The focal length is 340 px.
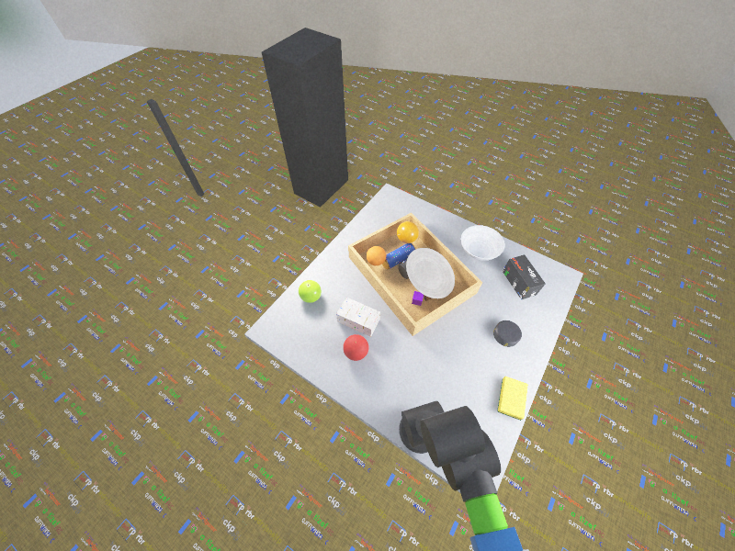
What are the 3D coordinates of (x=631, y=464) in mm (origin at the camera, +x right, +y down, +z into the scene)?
(1308, 935, 1704)

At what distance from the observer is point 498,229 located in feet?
8.339

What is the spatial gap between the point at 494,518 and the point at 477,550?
62mm

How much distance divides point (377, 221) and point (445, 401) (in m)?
0.757

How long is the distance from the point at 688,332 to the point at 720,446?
64.4 cm

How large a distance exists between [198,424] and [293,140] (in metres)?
1.771

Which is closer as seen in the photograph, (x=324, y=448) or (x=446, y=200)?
(x=324, y=448)

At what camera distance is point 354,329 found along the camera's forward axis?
3.858ft

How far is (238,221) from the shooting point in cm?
256.8

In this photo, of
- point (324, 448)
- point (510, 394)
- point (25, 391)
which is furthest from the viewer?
point (25, 391)

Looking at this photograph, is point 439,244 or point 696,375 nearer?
point 439,244

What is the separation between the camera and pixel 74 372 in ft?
6.368

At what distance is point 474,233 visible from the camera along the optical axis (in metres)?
1.383

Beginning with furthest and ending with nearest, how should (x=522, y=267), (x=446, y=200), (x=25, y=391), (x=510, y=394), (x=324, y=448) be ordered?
(x=446, y=200) > (x=25, y=391) > (x=324, y=448) > (x=522, y=267) > (x=510, y=394)

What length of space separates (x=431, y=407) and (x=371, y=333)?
33.3 centimetres

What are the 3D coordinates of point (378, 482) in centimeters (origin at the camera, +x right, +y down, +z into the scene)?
(5.1, 99.7, 165.5)

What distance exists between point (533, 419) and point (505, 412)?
0.997m

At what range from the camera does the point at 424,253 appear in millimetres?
1239

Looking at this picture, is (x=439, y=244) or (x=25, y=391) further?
(x=25, y=391)

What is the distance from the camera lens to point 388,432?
100.0 cm

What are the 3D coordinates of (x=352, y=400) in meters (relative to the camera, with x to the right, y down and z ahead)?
(-0.046, 0.382, 1.049)

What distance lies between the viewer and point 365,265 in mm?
1233

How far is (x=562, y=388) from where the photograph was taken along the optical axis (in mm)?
1904
